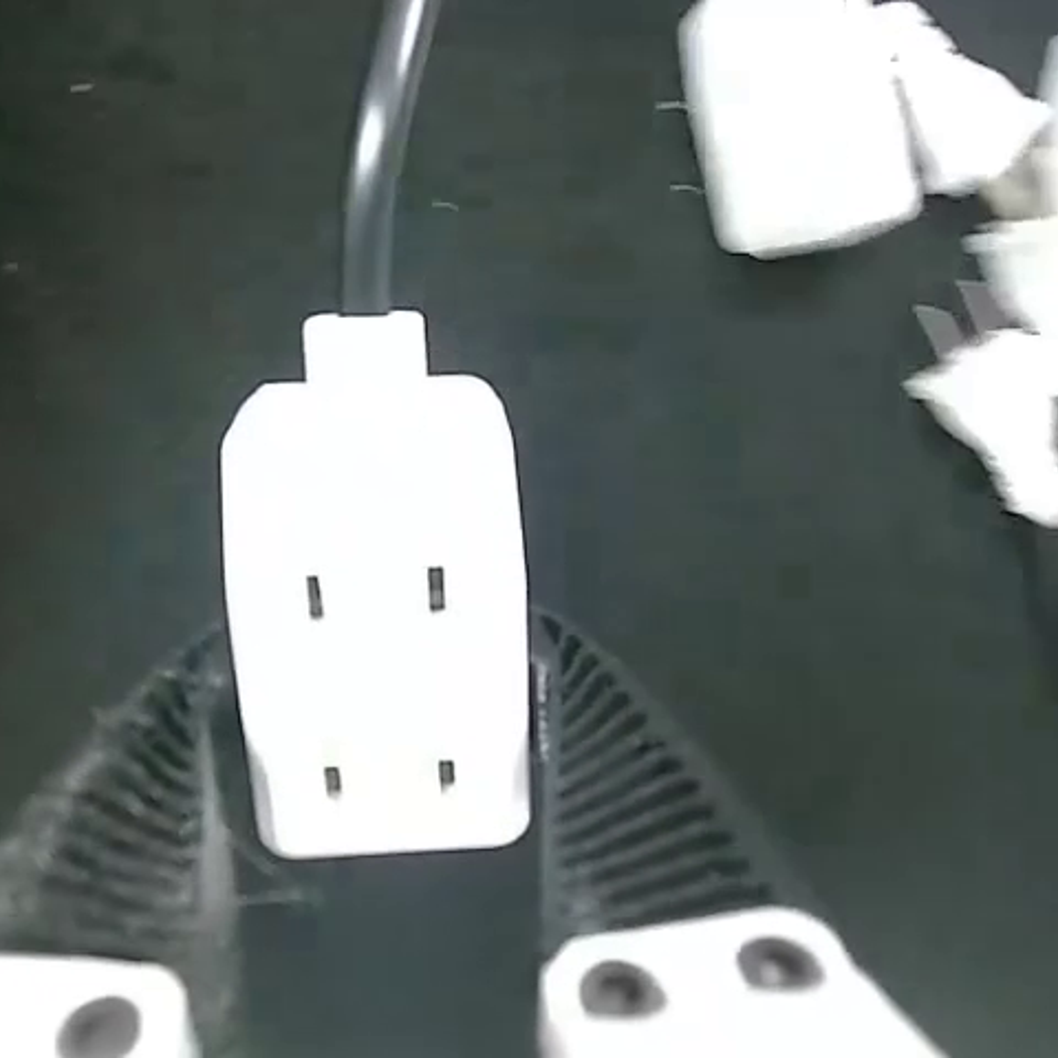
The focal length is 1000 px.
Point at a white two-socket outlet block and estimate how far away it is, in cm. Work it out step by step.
Position in the image: (375, 554)
Endpoints: (225, 593), (526, 574)
Span in the image = sqrt((526 - 225)^2 + (593 - 574)^2) = 302 px
True span: about 3.4 cm
Depth = focal length * true span / span in the image = 1000 * 3.4 / 302 = 11.3 cm
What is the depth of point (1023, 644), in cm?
23.0
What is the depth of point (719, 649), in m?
0.211
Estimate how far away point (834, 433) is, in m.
0.216
